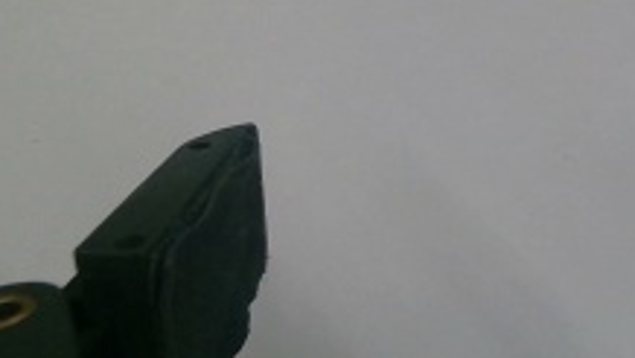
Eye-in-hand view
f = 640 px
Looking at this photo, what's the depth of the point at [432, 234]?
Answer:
~178 mm
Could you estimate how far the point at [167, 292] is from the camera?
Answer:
~68 mm
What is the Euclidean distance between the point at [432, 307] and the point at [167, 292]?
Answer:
~109 mm
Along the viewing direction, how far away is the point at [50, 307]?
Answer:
~67 mm
